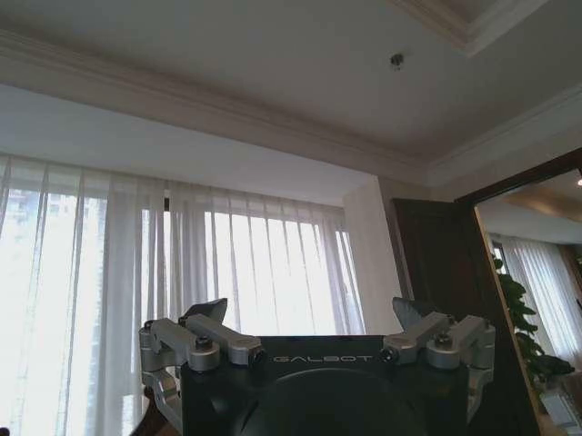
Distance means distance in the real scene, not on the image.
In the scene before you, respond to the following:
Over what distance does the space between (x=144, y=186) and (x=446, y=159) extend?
95.51 inches

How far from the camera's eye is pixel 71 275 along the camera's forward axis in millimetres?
2133

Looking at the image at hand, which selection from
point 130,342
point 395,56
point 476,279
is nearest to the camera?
point 395,56

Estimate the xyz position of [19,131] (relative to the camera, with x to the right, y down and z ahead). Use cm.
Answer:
(-138.7, -45.5, 181.8)

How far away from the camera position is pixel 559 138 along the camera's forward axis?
93.27 inches

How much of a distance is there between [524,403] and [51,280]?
3.151 meters

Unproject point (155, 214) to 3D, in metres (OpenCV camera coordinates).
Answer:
(-0.980, -0.043, 2.561)

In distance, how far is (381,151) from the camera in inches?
111.07

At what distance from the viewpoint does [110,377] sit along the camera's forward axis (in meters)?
2.082

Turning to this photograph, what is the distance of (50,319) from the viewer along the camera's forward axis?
2006 millimetres

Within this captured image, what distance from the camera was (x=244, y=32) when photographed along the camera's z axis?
5.410 feet

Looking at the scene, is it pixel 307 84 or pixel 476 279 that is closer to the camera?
pixel 307 84

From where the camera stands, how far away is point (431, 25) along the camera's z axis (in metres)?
1.725

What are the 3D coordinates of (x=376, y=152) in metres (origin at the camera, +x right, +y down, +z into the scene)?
(0.654, -0.534, 2.787)

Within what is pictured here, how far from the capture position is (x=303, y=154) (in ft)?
7.707

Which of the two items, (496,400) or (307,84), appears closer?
(307,84)

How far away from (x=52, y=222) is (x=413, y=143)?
2.568 meters

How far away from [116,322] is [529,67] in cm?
287.7

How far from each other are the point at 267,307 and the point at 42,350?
146.6 centimetres

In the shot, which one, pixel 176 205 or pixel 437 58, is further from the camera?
pixel 176 205

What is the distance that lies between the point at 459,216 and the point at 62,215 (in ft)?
9.116

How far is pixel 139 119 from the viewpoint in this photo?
1797mm

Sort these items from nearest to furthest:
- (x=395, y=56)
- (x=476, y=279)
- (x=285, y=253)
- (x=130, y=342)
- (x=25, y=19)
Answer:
(x=25, y=19) → (x=395, y=56) → (x=130, y=342) → (x=476, y=279) → (x=285, y=253)
